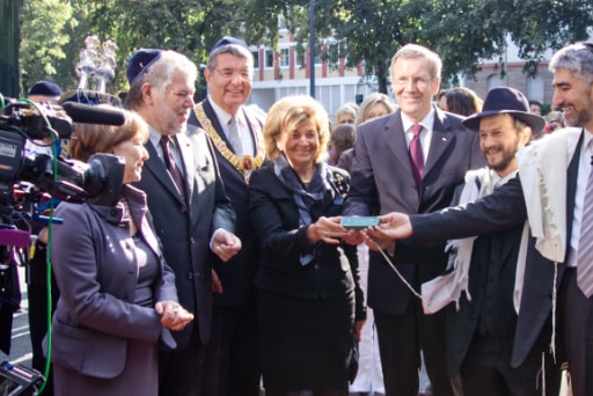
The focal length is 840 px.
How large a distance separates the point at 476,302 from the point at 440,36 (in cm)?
2171

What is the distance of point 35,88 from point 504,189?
4681 mm

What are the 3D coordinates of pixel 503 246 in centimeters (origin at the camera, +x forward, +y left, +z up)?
(385, -97, -23)

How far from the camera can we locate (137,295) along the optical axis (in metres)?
3.45

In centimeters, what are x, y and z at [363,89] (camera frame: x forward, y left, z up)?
(4848, -389, 630)

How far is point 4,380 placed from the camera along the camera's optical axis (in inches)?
101

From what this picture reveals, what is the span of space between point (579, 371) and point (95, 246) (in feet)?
6.71

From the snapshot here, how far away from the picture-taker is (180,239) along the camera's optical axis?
394cm

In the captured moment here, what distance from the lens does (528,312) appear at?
140 inches

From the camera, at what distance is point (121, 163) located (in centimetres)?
272

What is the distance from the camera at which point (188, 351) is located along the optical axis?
154 inches

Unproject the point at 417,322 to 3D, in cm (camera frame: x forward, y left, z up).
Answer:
(419, -61, -63)

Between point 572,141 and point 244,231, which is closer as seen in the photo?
point 572,141

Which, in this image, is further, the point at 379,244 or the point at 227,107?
the point at 227,107

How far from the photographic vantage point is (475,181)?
4023 mm

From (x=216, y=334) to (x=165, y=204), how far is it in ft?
2.60

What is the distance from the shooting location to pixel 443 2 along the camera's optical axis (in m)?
24.6

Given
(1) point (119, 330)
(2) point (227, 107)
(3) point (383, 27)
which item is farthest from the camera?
(3) point (383, 27)

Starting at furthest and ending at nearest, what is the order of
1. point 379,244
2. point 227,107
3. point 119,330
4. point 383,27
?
point 383,27 → point 227,107 → point 379,244 → point 119,330

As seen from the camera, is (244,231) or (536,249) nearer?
(536,249)

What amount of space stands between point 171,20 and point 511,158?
24749 mm

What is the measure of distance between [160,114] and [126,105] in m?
0.30

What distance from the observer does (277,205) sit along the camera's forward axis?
4301mm
